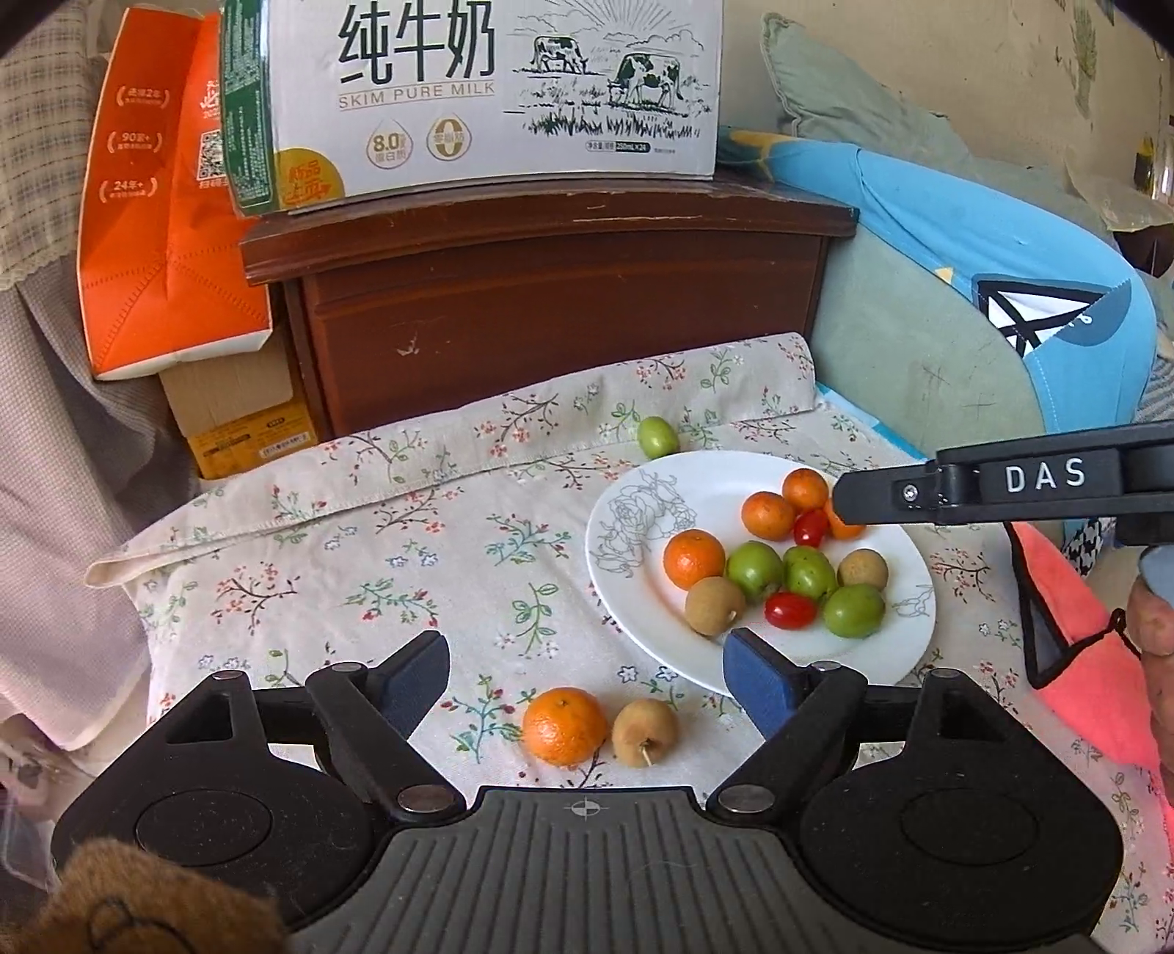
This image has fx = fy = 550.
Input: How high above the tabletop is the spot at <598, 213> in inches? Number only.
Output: 6.4
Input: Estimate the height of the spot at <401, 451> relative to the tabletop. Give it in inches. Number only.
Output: 1.0
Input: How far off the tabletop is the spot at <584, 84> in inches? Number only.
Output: 10.1
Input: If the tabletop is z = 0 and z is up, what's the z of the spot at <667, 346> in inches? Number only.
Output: 1.9
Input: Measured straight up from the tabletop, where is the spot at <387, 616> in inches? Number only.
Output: 0.0
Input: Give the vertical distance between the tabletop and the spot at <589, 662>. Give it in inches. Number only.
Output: 0.0
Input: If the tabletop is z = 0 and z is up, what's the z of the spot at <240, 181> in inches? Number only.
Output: 8.3
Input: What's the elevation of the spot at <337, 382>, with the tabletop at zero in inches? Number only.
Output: 2.5
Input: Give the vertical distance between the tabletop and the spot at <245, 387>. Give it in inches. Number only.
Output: 1.2
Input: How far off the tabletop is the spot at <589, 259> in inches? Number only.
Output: 5.0
